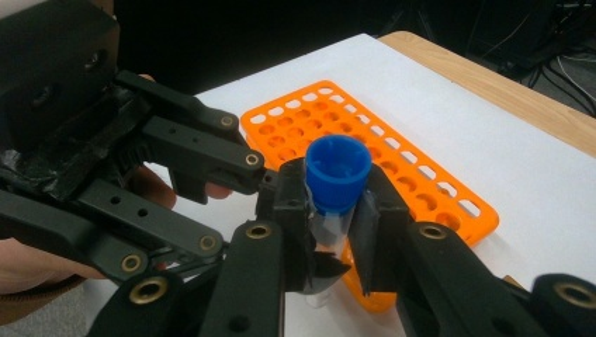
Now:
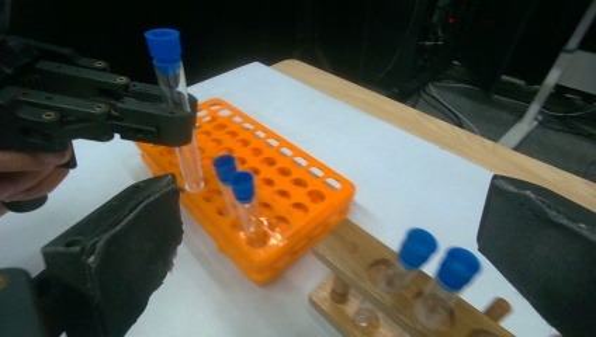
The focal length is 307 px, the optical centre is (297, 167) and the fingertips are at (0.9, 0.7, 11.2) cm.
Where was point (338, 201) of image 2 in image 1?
[476, 233]
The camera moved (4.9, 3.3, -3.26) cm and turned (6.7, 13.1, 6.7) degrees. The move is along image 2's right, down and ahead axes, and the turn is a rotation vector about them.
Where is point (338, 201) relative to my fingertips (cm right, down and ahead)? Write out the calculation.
In image 1: (476, 233)
Lens distortion: small
With the camera's turn undone = (476, 233) rotated by (-6.7, -13.1, -6.7) degrees = (403, 247)
Parallax in x = 403 - 338 = 65 px
Pixels from centre = 403 - 297 = 106 px
Depth = (focal length · move right - pixels from centre · move ahead) / parallax = (307 · 4.9 - 106 · (-3.26)) / 65 = (1504.3 - (-345.56)) / 65 = 1849.86 / 65 = 28.5 cm
Right of the camera = (x - centre x) · depth / focal length = (338 - 297) · 28.5 / 307 = 3.8 cm
Down from the camera = (y - centre y) · depth / focal length = (201 - 167) · 28.5 / 307 = 3.2 cm
From the fingertips = (right, down, depth) - fingertips = (3.8, 3.2, 28.5) - (0.9, 0.7, 11.2) = (2.9, 2.5, 17.3) cm
Between the fingers? no
